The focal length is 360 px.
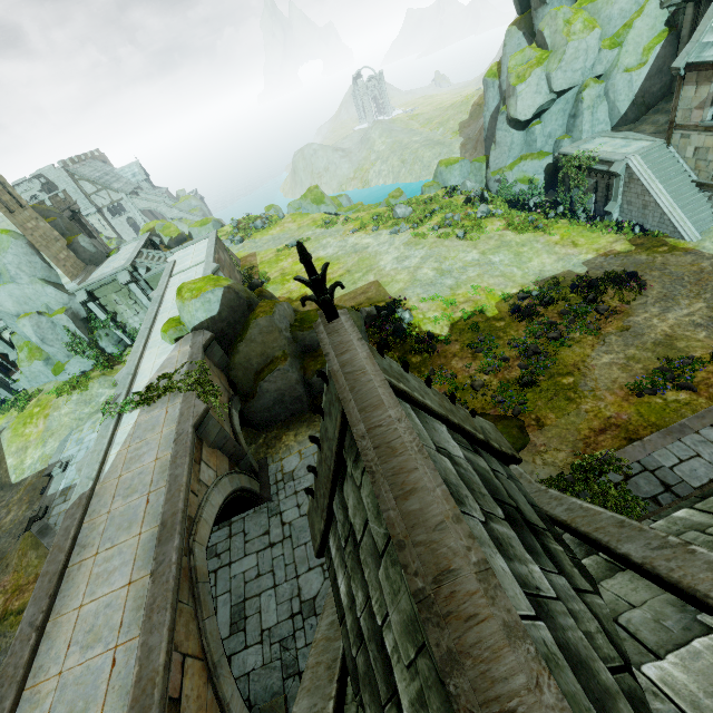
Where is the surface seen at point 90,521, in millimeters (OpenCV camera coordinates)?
(-7977, 4967, 10703)

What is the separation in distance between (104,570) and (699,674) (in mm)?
11706

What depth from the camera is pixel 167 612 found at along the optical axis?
303 inches

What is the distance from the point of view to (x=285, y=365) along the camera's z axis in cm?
1680

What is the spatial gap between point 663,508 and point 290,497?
12.7m

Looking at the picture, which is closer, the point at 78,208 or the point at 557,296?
the point at 557,296

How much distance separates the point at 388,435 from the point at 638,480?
12489mm

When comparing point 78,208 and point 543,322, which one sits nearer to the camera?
point 543,322

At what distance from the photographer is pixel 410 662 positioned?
2572 millimetres

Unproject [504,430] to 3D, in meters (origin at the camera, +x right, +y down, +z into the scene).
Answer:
(6.16, 3.09, 14.88)

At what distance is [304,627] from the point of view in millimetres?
11141

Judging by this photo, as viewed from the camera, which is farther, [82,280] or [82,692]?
[82,280]

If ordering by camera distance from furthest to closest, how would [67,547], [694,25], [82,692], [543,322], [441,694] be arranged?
[694,25], [543,322], [67,547], [82,692], [441,694]

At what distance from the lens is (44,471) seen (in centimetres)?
2253

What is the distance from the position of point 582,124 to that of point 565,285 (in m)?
13.9

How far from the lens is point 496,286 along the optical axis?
22031 mm

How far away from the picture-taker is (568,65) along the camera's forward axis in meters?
23.8

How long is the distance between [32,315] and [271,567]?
25.3m

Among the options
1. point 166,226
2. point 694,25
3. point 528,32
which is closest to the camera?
point 694,25

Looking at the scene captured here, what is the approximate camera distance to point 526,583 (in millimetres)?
2586

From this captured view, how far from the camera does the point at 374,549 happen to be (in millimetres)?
3211

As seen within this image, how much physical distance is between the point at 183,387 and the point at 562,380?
52.4ft

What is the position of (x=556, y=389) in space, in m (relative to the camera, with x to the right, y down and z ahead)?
(8.80, 1.45, 15.68)
